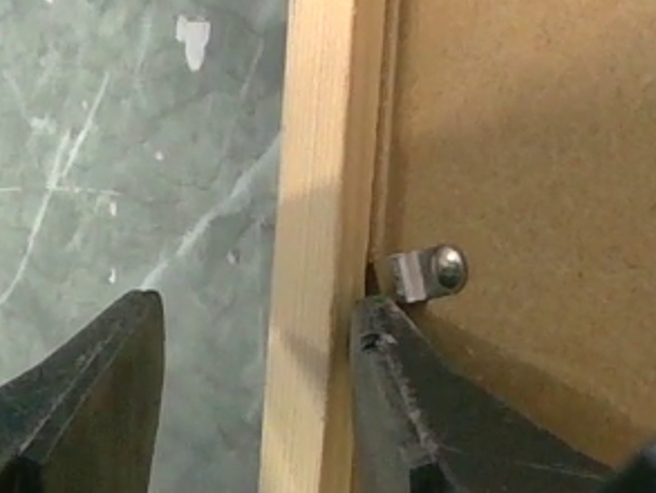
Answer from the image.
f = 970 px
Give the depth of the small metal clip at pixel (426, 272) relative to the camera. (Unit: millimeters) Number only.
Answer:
151
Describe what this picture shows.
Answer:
A gripper's two dark fingers are on either side of a light wooden strip, with a scratched grey-green surface to the left and a brown board with a small metal bracket to the right.
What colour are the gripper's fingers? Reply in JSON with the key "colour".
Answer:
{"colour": "black"}
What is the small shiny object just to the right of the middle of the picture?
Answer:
A small metal clip
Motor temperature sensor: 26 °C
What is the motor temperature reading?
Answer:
26 °C
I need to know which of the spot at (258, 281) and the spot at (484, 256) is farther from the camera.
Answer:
spot at (258, 281)
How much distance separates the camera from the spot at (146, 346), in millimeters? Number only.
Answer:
134
